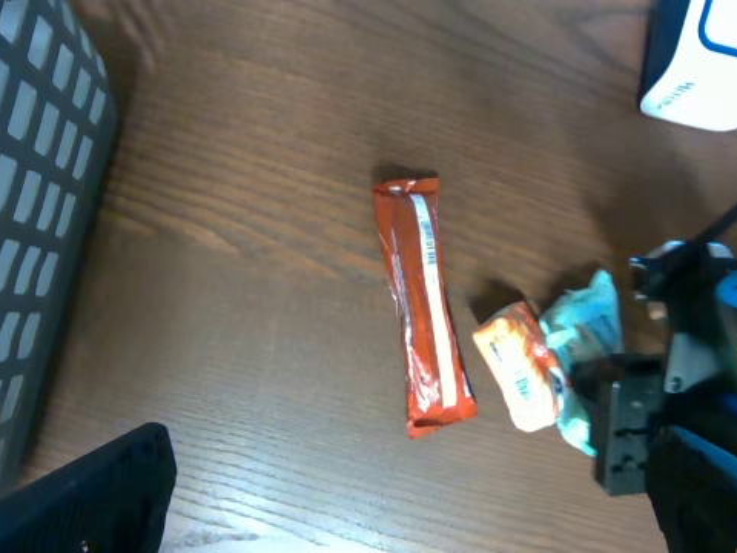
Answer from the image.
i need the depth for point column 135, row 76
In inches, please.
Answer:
14.9
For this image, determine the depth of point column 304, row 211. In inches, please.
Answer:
14.6
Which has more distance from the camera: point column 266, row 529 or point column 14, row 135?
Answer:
point column 266, row 529
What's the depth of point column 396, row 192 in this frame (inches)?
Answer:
13.9
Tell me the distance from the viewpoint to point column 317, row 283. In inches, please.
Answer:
14.3
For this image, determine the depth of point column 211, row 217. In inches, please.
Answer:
14.5
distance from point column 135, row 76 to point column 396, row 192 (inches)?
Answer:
8.3
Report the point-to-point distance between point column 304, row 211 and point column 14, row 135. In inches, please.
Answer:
6.9
